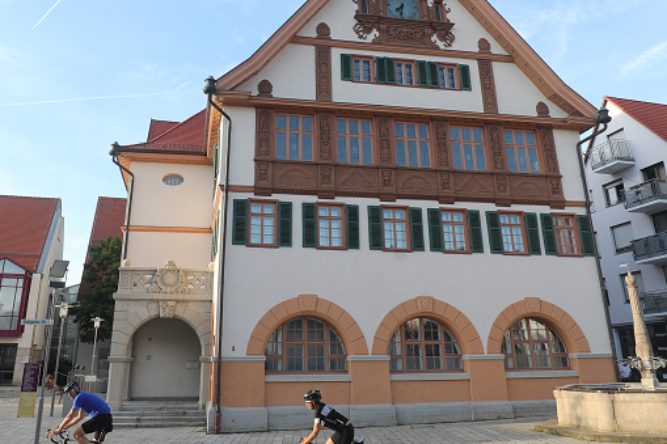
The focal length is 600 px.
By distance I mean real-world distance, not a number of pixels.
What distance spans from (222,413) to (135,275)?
6504 mm

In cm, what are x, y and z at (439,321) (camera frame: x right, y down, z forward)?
(347, 322, 2076)

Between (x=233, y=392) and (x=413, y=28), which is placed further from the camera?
(x=413, y=28)

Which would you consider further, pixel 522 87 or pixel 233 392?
pixel 522 87

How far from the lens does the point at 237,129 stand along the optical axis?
2030 centimetres

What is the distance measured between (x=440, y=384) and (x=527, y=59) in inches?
493

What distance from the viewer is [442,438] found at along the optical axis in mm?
16701

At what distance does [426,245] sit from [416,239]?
413mm

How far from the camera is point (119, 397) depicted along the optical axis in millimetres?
21317

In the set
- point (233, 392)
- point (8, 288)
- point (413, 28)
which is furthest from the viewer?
point (8, 288)

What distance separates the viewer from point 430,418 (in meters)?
19.9

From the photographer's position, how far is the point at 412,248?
20700 millimetres

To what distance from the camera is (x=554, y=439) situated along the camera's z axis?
15967mm

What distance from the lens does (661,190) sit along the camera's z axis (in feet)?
108

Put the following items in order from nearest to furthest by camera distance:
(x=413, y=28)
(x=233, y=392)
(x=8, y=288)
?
(x=233, y=392) < (x=413, y=28) < (x=8, y=288)

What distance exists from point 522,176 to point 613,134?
57.5ft

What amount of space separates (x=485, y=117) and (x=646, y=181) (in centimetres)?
1673

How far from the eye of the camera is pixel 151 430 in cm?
1967

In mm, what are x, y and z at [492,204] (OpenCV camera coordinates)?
(5543, -673, 21719)

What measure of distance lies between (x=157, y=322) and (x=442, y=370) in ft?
37.4

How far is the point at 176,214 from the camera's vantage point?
2449 cm

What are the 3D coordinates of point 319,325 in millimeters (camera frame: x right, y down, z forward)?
(-512, 3281, 20016)
